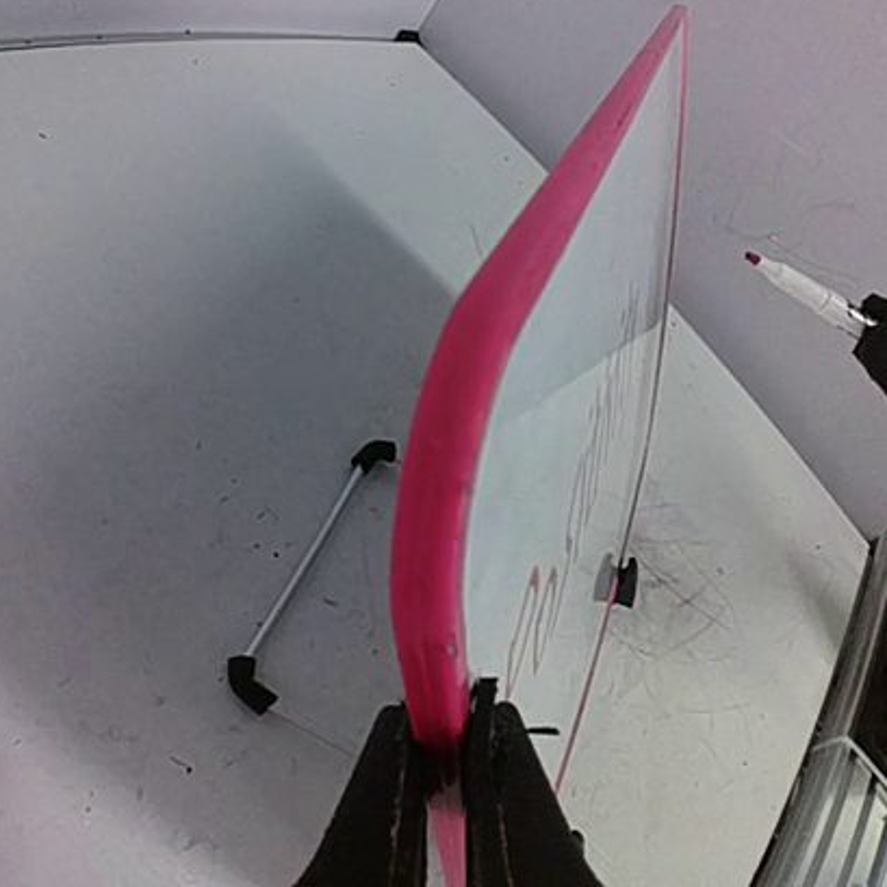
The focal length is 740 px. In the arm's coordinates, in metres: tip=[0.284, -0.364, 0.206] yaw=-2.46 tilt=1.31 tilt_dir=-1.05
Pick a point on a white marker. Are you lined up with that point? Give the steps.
White marker: at (831, 306)
Spot straight below the gripper: (162, 848)
Offset right in the picture ≈ 0.137 m
Offset up in the picture ≈ 0.151 m
Picture right, in the arm's axes = (cos(yaw), sin(yaw)) = (cos(-2.46), sin(-2.46)) = (-0.777, -0.630)
Picture up, in the arm's axes = (-sin(yaw), cos(yaw)) = (0.630, -0.777)
Move = offset right × picture right + offset up × picture up = 0.137 × (-0.777, -0.630) + 0.151 × (0.630, -0.777) = (-0.011, -0.204) m
Target = tip + move = (0.284, -0.364) + (-0.011, -0.204) = (0.273, -0.568) m
Length of the move = √((-0.011)² + (-0.204)²) = 0.204 m
Lined up (within 0.02 m)? 0.204 ≥ 0.02, so no
